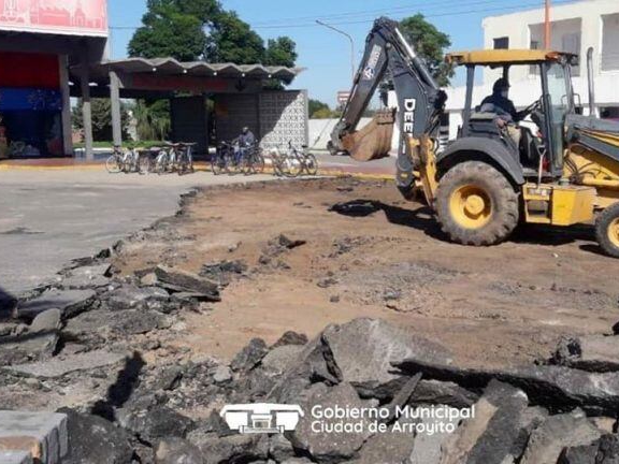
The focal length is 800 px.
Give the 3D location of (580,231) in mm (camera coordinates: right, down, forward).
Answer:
(4289, -9, 12511)

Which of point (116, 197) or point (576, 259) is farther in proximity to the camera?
point (116, 197)

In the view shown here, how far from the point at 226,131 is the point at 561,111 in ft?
78.9

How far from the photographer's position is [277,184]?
72.3ft

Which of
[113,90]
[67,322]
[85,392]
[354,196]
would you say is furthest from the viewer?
[113,90]

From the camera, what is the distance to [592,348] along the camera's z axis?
5528mm

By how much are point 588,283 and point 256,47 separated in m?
56.2

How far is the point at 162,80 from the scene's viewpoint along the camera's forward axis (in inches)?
1196

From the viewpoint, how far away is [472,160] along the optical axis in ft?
38.0

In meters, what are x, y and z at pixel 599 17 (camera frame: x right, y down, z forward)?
(14.22, -10.54, 38.83)

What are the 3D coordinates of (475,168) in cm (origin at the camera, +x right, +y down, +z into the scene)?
(237, -91, 1138)

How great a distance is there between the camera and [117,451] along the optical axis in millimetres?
4557

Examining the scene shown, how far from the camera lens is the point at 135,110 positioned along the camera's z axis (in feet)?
217

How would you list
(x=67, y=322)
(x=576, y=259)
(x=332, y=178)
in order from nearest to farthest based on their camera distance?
(x=67, y=322) < (x=576, y=259) < (x=332, y=178)

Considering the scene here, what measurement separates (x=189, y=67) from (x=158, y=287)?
21.1m

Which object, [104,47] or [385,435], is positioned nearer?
[385,435]

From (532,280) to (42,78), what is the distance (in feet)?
87.6

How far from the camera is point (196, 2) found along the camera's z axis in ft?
214

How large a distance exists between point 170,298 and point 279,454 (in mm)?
3824

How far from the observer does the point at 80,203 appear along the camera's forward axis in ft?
58.8

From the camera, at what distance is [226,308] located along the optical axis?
8.40 m

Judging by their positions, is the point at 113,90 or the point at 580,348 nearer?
the point at 580,348

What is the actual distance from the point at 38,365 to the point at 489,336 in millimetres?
3768
